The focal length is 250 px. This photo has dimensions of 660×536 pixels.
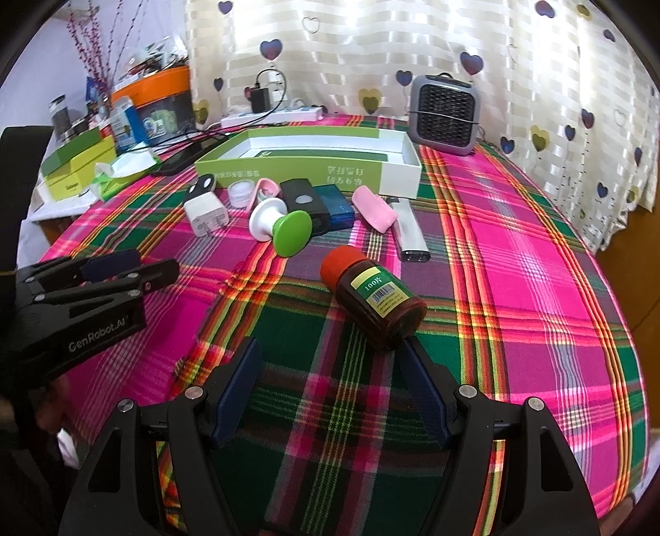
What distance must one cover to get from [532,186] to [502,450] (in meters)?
0.404

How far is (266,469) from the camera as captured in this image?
0.266 ft

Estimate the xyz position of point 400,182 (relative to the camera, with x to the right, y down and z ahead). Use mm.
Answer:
(68, -88, 220)

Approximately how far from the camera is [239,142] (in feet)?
1.037

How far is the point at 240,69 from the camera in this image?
1.634ft

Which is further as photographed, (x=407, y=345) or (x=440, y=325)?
(x=440, y=325)

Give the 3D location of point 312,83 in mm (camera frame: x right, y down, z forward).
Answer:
(-41, -499, 515)

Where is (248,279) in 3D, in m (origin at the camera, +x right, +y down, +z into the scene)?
(-0.052, 0.002, 0.159)

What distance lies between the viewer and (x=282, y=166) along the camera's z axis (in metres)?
0.228

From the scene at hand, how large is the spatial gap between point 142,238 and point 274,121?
0.459 m

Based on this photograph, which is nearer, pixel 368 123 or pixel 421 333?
pixel 421 333

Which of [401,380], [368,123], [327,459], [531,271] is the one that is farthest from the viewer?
[368,123]

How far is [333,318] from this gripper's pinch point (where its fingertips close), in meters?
0.016

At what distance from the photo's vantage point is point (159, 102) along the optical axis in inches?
17.15

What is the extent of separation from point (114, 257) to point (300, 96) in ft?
2.045

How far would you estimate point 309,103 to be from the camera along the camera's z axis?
0.562m

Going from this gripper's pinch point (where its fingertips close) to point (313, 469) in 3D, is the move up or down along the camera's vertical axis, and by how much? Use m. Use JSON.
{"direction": "down", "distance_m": 0.043}

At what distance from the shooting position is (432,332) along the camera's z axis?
12.9cm

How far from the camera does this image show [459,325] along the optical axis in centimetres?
13.0

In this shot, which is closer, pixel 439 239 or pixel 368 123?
pixel 439 239

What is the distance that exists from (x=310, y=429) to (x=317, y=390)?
0.019 m

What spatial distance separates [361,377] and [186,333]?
101 millimetres

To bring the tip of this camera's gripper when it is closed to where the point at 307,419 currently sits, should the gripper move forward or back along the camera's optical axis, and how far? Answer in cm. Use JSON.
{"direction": "back", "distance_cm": 3.1}

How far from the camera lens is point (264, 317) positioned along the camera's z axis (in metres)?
0.138

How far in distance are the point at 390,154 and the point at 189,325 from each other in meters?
0.321

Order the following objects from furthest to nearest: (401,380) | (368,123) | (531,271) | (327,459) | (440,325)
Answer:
(368,123) → (531,271) → (440,325) → (401,380) → (327,459)

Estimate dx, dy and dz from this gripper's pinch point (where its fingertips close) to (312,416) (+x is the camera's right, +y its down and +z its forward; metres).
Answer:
(-0.008, 0.025, -0.030)
